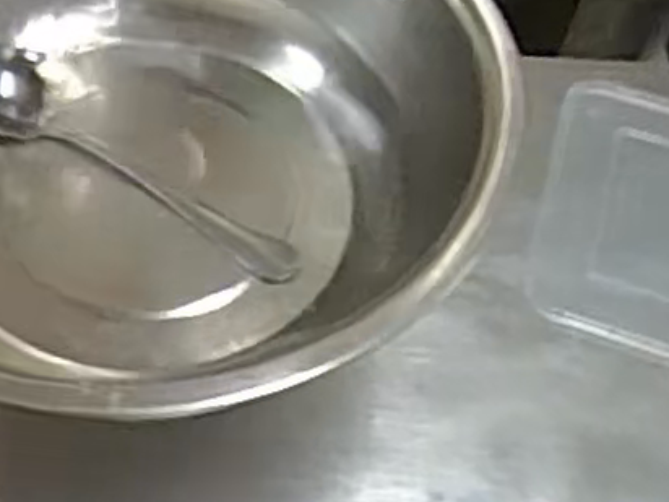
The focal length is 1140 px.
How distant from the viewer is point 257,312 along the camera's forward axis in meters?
0.437

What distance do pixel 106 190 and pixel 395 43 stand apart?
13.3 cm

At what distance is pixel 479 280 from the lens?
0.604 m

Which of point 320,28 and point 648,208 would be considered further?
point 648,208

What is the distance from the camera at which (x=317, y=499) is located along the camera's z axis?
1.766ft

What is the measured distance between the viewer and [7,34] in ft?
1.558

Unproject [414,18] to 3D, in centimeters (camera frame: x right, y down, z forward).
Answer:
(3.2, -9.1, 44.5)

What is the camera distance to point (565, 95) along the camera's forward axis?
0.680m

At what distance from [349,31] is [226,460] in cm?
21.3

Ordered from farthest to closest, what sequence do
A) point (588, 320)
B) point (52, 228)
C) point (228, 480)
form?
point (588, 320) → point (228, 480) → point (52, 228)

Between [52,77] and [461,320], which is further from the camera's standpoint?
[461,320]

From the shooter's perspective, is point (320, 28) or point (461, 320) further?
point (461, 320)

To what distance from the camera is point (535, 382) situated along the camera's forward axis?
0.583 metres

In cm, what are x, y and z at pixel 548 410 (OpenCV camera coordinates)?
(10.2, 7.6, 57.6)

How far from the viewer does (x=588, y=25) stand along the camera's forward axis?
2.756ft

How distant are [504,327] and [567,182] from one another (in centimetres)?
10.0

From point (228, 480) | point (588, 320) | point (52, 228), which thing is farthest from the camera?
point (588, 320)

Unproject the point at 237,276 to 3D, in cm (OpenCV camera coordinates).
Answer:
(-3.8, 1.0, 44.6)

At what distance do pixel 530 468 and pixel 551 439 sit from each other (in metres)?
0.020

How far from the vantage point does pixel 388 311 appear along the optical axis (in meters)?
0.374

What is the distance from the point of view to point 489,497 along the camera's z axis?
1.795ft

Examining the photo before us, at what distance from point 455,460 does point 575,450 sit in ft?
0.192

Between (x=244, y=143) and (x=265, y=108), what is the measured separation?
0.80 inches
